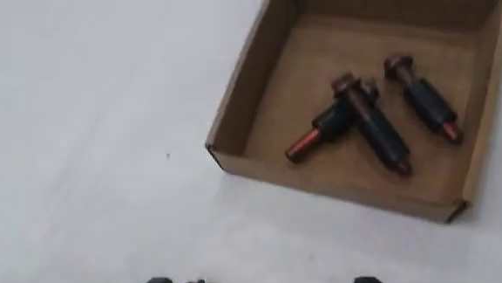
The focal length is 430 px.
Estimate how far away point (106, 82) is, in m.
0.349
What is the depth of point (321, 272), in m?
0.258
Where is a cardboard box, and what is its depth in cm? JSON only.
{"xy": [303, 43], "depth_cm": 33.1}
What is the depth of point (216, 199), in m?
0.289
